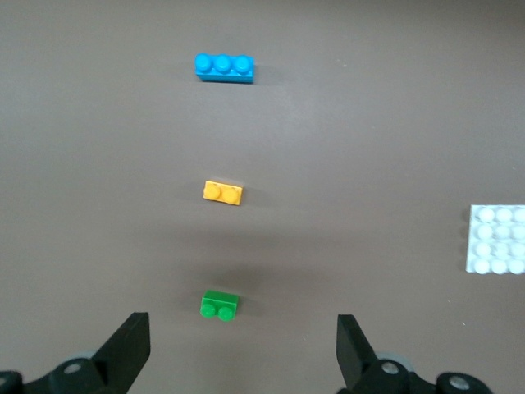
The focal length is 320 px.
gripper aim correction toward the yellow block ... left: 60 millimeters, up: 43 millimeters
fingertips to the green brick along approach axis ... 391 millimeters
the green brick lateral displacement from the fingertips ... left: 71 millimeters
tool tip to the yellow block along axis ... 379 millimeters
